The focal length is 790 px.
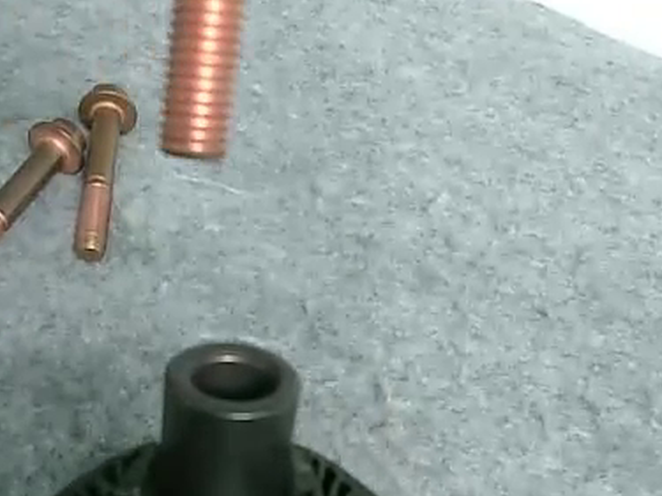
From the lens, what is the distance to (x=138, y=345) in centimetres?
22.6

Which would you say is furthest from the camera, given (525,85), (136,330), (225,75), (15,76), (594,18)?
(594,18)

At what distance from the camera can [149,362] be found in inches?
8.74

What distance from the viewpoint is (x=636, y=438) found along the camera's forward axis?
0.808 feet

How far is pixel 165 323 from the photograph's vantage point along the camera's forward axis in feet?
0.766

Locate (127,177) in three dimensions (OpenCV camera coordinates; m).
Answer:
(-0.071, -0.025, 0.275)

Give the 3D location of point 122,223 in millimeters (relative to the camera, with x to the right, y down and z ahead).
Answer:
(-68, -8, 259)

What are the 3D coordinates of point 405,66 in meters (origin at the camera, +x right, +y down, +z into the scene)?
(0.033, -0.081, 0.370)

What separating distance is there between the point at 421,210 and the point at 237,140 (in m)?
0.074

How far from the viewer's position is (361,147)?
0.319 meters

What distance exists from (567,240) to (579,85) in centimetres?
11.4

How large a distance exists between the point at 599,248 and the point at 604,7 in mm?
183

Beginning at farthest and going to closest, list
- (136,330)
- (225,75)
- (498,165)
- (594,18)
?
(594,18)
(498,165)
(136,330)
(225,75)

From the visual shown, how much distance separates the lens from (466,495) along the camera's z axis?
21.7 cm

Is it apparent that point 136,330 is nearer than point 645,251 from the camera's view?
Yes

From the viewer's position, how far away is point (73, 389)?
21.1 cm

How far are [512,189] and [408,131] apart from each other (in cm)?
4.8

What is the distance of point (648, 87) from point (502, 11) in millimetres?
82

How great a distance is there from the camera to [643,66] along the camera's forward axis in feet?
1.363

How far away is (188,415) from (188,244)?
0.157m

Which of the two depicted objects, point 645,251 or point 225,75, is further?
point 645,251

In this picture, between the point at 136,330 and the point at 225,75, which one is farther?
the point at 136,330

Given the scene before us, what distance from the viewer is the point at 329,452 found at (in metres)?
0.215
